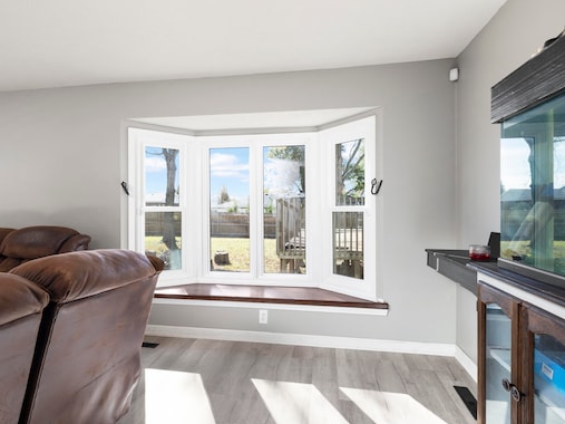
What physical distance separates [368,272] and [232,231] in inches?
56.1

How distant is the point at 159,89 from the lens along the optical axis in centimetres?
304

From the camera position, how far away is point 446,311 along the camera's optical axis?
8.81 feet

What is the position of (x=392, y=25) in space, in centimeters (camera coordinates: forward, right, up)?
(213, 70, 120)

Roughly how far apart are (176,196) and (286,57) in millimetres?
1760

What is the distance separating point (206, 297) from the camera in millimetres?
2962

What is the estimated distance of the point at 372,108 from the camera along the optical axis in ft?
9.10

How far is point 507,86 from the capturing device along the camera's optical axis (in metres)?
1.20

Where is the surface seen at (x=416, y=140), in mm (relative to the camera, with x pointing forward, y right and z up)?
(2680, 1070, 577)

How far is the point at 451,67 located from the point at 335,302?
6.86ft

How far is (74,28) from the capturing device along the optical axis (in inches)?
83.4

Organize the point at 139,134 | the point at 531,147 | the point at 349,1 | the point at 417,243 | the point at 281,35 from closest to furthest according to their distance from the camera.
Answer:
the point at 531,147
the point at 349,1
the point at 281,35
the point at 417,243
the point at 139,134

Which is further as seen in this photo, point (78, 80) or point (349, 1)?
point (78, 80)

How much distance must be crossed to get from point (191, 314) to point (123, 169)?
1496 millimetres

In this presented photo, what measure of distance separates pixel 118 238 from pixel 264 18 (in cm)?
227

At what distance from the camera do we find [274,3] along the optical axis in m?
1.90

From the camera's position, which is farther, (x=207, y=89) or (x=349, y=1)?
(x=207, y=89)

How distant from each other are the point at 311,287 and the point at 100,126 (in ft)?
8.33

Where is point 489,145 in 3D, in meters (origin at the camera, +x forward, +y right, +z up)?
(2.12, 1.30, 0.42)

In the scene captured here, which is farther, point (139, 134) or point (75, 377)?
point (139, 134)

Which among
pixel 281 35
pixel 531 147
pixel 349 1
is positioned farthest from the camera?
pixel 281 35

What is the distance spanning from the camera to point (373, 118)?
2.78m

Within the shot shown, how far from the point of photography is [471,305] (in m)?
2.38
